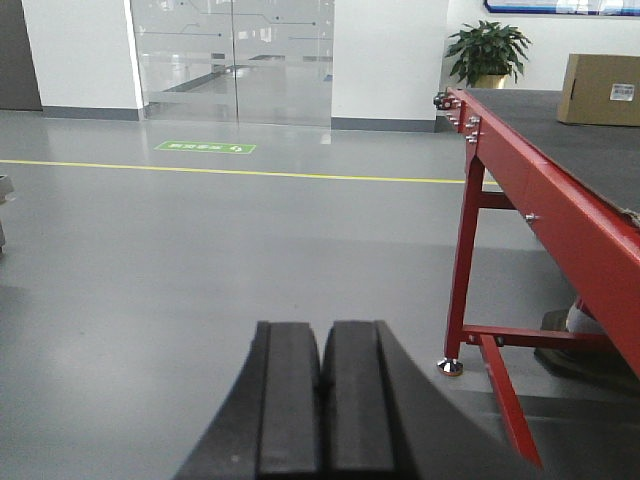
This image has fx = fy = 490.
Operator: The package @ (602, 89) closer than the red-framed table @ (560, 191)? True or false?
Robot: false
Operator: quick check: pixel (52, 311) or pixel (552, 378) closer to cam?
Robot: pixel (552, 378)
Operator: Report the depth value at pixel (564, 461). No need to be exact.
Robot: approximately 1.2 m
